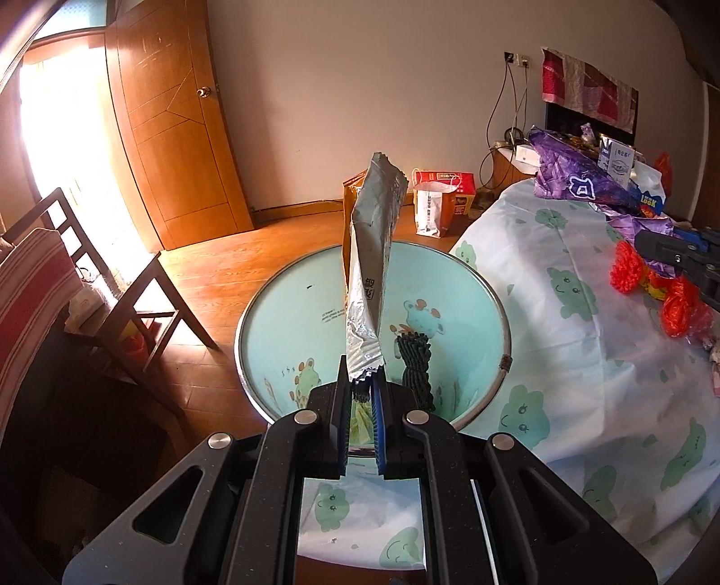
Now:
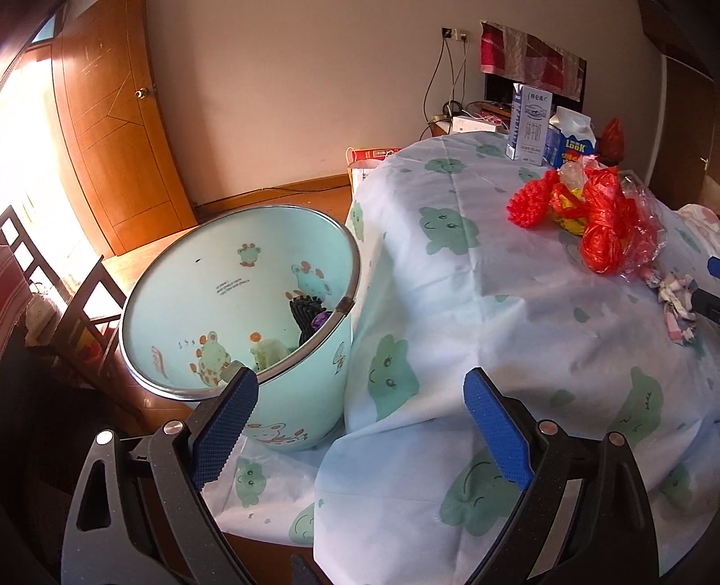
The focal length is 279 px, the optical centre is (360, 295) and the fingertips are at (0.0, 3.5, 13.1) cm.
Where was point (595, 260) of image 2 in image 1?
[671, 327]
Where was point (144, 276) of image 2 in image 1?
[258, 298]
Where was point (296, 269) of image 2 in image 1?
[409, 305]
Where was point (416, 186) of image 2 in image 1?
[535, 242]
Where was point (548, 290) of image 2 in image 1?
[645, 355]
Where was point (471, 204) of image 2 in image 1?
[582, 266]
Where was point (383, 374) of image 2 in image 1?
[516, 420]
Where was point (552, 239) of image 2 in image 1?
[640, 303]
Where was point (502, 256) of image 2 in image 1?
[613, 323]
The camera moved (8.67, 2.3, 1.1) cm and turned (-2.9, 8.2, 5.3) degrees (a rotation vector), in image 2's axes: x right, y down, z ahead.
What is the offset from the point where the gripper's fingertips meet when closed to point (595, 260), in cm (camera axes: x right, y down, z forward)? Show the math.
Match in image 1: (671, 327)
Lens distortion: too large to triangulate
Estimated depth: about 15.7 cm
Right of the camera: about 18.3 cm
Down from the camera: about -2.7 cm
Offset = (right, down, depth) - fingertips = (18.3, -2.7, 15.7) - (0.0, 3.5, 13.1) = (18.3, -6.2, 2.6) cm
Between the fingers? no
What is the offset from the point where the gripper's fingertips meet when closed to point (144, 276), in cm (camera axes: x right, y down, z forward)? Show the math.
Match in image 1: (258, 298)
Lens distortion: too large to triangulate
Estimated depth: about 21.5 cm
Right of the camera: about -21.5 cm
Down from the camera: about -2.0 cm
Offset = (right, down, depth) - fingertips = (-21.5, -2.0, 21.5) - (0.0, 3.5, 13.1) = (-21.5, -5.5, 8.4) cm
Between the fingers? no
